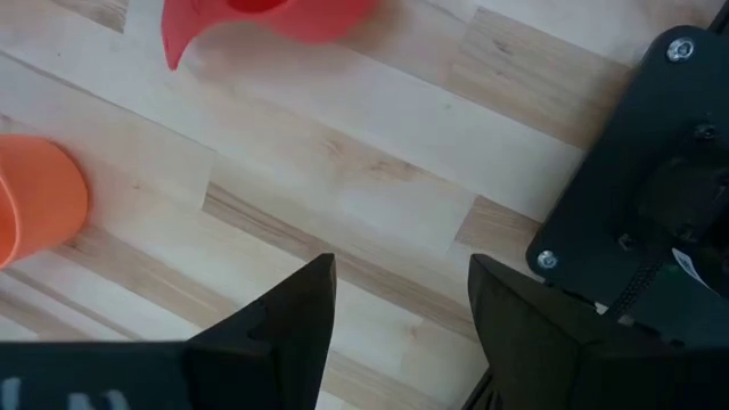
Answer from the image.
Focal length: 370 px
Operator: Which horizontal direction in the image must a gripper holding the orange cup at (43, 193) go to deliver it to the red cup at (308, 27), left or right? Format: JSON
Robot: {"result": "right"}
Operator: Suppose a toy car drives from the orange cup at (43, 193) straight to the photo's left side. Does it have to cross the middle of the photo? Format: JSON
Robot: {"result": "no"}
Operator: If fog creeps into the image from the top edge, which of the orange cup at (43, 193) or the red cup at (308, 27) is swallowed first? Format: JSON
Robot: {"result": "the red cup"}
